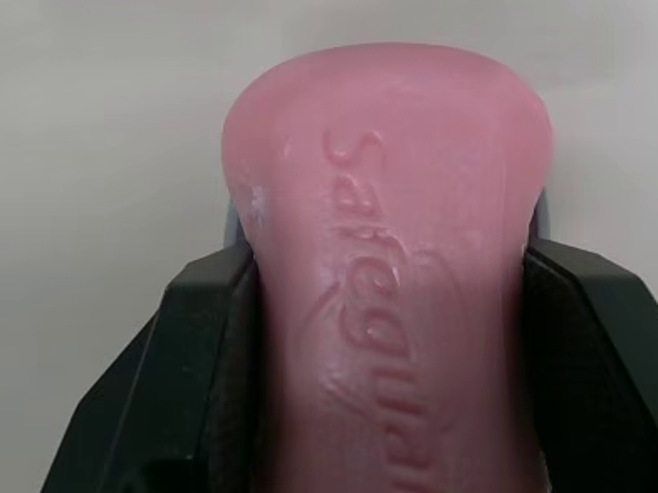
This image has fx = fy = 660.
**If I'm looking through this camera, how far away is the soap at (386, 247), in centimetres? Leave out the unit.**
7.8

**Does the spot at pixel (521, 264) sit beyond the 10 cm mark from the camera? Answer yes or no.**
no

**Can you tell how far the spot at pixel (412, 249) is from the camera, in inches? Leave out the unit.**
3.1

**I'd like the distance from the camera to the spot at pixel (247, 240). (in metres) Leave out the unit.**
0.089

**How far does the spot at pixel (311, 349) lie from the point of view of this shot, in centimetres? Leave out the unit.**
7.7

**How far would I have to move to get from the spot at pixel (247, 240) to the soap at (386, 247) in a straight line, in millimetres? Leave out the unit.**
21

